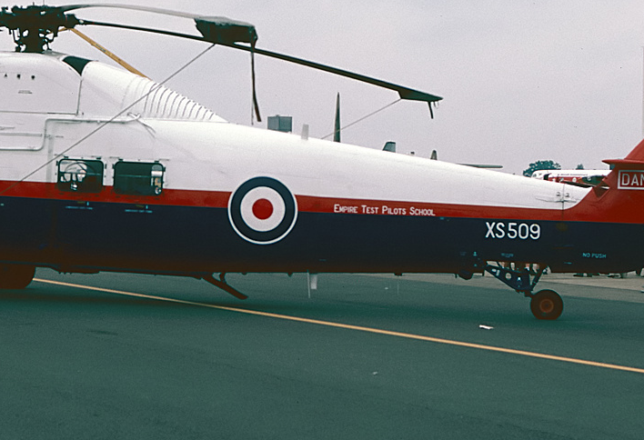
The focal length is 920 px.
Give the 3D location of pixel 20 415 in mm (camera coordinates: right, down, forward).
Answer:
(-2293, 1489, 6958)

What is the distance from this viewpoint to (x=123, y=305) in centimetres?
1432

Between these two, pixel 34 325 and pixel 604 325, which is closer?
pixel 34 325

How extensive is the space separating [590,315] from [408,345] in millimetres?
5573

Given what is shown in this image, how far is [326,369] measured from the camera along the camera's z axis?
9.35 m

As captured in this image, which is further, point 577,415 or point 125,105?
point 125,105

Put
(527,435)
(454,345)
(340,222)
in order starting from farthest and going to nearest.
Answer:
(340,222), (454,345), (527,435)

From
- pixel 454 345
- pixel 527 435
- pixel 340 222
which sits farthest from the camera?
pixel 340 222

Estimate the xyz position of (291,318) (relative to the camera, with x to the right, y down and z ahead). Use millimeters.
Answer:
(-444, 1426, 13325)

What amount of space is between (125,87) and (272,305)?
4274 mm

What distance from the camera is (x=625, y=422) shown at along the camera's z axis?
7.47 m

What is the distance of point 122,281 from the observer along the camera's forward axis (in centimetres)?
1897

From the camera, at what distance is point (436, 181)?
1372 cm

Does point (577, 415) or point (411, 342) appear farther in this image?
point (411, 342)

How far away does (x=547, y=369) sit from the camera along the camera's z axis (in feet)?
32.0

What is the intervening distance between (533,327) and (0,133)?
8.61 m

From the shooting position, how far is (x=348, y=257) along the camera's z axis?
1383 centimetres

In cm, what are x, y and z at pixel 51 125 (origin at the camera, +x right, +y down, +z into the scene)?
(-423, -149, 1418)

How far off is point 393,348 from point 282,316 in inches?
119

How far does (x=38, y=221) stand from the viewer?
46.0ft

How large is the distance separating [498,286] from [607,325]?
7.48 metres

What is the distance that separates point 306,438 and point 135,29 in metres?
8.62

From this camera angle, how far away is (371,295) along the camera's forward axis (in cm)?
1783
